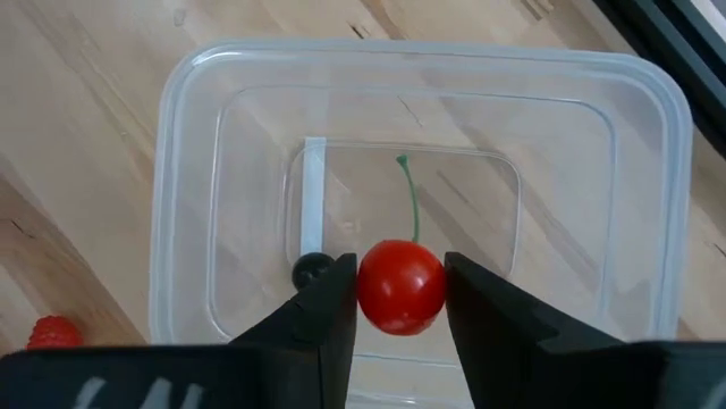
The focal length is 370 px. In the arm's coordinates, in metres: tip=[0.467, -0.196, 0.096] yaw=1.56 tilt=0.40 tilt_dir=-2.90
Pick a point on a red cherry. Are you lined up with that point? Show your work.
Red cherry: at (399, 282)
Where the gripper would land: (405, 268)
Offset right in the picture ≈ -0.001 m
Offset up in the picture ≈ -0.001 m
Picture right, in the arm's axes = (cos(yaw), sin(yaw)) = (cos(1.56), sin(1.56)) = (0.011, 1.000)
Picture up, in the arm's axes = (-sin(yaw), cos(yaw)) = (-1.000, 0.011)
Move = offset right · picture right + offset up · picture up = -0.001 · (0.011, 1.000) + (-0.001) · (-1.000, 0.011) = (0.001, -0.001) m
New position = tip + move = (0.467, -0.196) + (0.001, -0.001) = (0.468, -0.197) m
Distance to move = √(0.001² + (-0.001)²) = 0.001 m
Lined up (within 0.02 m)? 0.001 < 0.02, so yes
